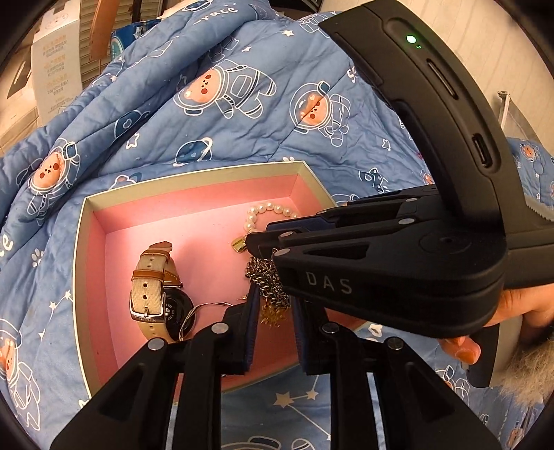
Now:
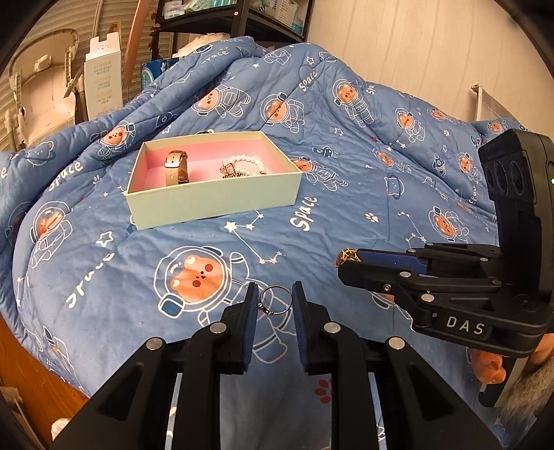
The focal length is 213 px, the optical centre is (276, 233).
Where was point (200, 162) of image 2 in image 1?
[196, 216]
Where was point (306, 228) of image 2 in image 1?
hidden
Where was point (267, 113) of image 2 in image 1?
[300, 113]
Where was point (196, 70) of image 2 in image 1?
[184, 35]
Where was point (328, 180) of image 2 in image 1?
hidden
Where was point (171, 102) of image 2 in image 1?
[139, 94]
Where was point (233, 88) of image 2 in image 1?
[248, 67]
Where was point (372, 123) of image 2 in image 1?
hidden
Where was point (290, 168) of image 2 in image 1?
hidden
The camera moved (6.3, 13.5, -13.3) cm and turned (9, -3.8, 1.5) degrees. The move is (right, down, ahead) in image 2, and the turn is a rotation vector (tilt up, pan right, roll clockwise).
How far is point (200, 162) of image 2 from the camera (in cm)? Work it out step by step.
In image 1: (196, 216)
Lens distortion: too large to triangulate
Estimated depth ≈ 32.1 cm
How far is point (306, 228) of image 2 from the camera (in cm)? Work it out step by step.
In image 1: hidden, so can't triangulate
Estimated depth ≈ 24.4 cm
